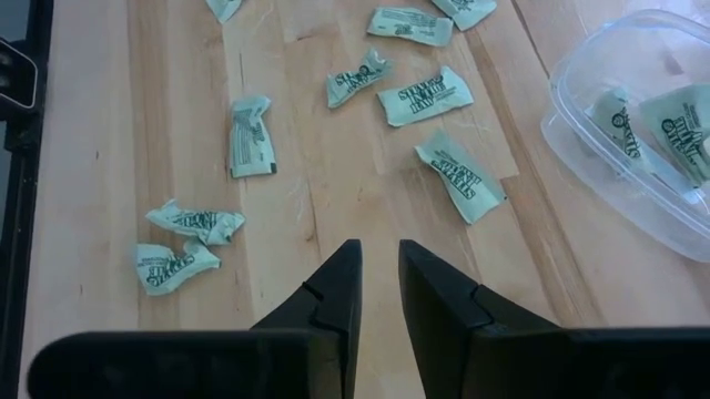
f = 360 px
How distant is pixel 48,290 from pixel 252,85?
[A] 0.301m
[B] 0.187m
Answer: [B]
How distant is pixel 586,294 from pixel 107,67?
[A] 0.366m
[B] 0.171m
[C] 0.782m
Answer: [A]
How distant is pixel 212,313 from pixel 354,263?
[A] 0.080m
[B] 0.157m
Answer: [B]
Where along the depth axis is pixel 252,85, counting from the camera?
[A] 0.263m
[B] 0.393m
Answer: [A]
Determine whether pixel 107,67 or pixel 48,290 is closer to the camera.
[A] pixel 48,290
[B] pixel 107,67
Answer: [A]
Out of pixel 354,263 and pixel 586,294, which one is the farther away?
[A] pixel 354,263
[B] pixel 586,294
Answer: [B]
Guess how far pixel 559,126 is from the lens.
[A] 0.124m
[B] 0.234m
Answer: [B]
Please tell me the depth of pixel 212,313 as seen from the camera.
[A] 1.272m
[B] 0.700m
[C] 0.212m
[D] 0.385m
Answer: [C]
